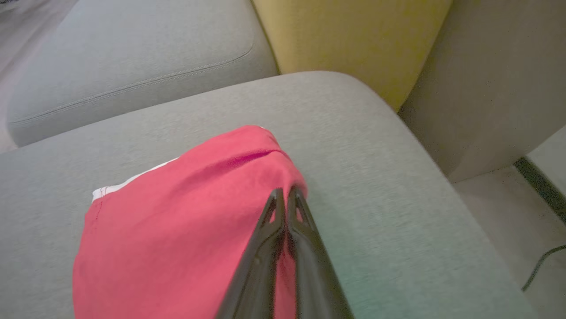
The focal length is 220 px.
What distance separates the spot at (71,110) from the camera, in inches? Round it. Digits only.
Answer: 15
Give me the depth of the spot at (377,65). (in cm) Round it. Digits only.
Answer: 40
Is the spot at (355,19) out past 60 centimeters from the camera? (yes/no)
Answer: No
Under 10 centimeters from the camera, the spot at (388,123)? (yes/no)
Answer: No
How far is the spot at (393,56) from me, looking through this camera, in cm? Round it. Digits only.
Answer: 39
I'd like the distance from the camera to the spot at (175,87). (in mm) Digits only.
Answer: 418
